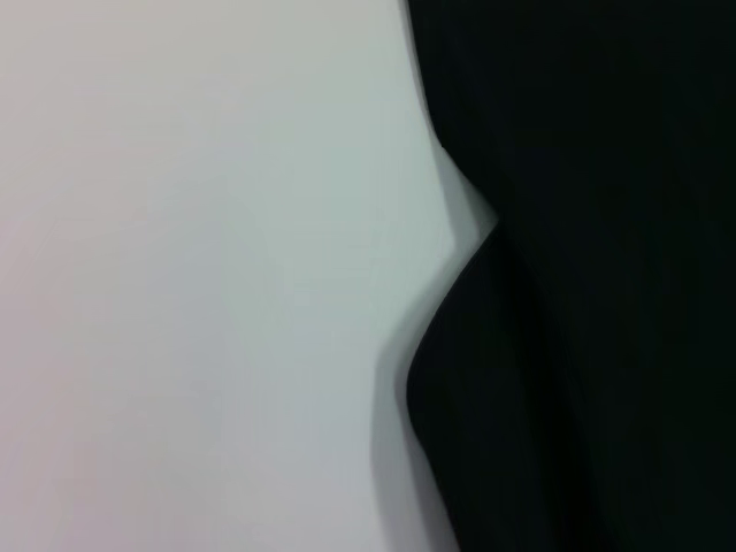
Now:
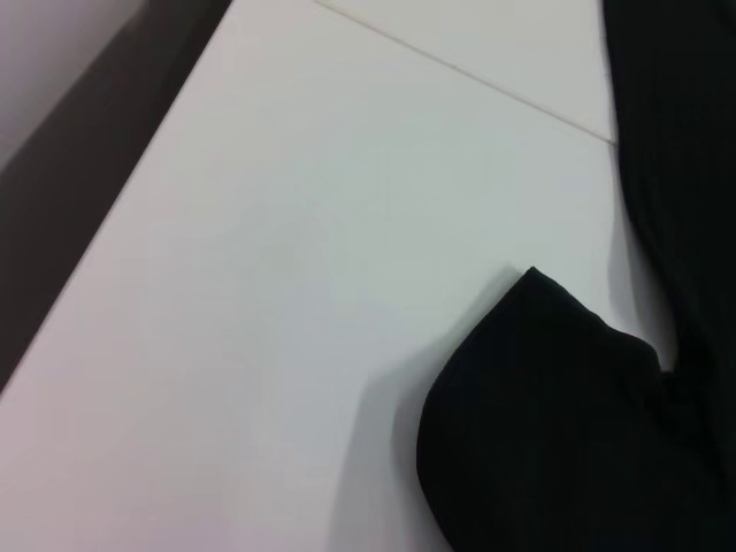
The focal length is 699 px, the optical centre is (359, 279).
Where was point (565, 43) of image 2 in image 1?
out of view
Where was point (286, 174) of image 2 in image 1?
out of view
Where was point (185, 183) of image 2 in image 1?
out of view
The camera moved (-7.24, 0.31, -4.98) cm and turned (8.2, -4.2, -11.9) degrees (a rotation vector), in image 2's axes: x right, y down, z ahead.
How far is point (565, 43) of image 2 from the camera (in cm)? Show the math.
Match in image 1: out of view, so can't triangulate
Estimated depth ≈ 43.8 cm
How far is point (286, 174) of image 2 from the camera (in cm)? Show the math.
Match in image 1: out of view, so can't triangulate
Estimated depth ≈ 28.6 cm
